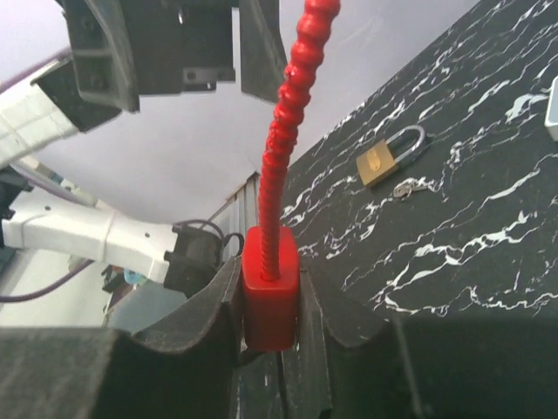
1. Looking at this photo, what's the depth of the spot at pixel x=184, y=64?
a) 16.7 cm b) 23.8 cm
b) 23.8 cm
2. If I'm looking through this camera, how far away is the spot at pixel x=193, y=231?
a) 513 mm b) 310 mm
a) 513 mm
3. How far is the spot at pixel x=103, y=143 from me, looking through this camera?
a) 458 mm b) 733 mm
b) 733 mm
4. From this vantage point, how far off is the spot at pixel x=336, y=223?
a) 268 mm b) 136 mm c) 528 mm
c) 528 mm
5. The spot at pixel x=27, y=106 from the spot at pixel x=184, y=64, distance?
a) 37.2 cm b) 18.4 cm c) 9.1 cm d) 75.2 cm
b) 18.4 cm
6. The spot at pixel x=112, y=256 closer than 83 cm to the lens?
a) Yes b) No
a) Yes
